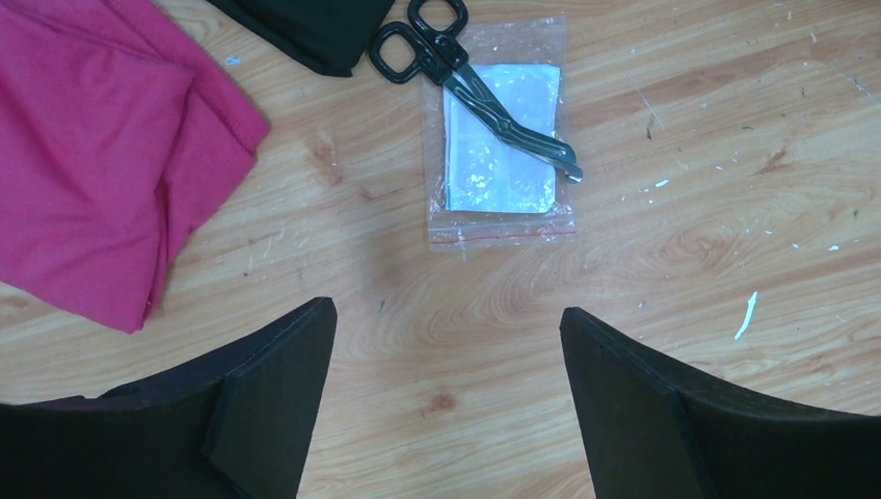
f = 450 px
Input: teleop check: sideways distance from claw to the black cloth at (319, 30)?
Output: Left by 7.4 centimeters.
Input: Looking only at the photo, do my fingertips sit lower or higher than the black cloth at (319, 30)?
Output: Lower.
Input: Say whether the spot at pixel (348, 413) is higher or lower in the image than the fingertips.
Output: Lower.
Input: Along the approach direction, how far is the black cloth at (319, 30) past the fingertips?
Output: 17.0 centimeters.
